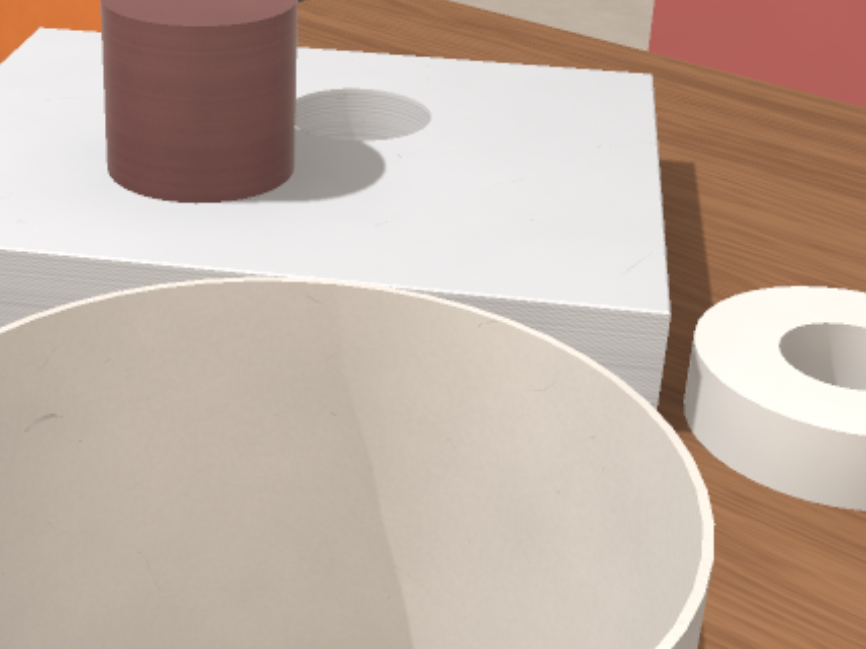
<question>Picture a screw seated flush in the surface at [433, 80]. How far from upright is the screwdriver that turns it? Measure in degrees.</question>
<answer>0 deg</answer>
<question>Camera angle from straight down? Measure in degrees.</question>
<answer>62 deg</answer>
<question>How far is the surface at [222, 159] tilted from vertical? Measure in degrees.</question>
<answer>0 deg</answer>
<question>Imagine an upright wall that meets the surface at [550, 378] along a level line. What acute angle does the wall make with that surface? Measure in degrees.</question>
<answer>0 deg</answer>
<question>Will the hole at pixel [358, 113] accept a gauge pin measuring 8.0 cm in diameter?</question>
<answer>No</answer>
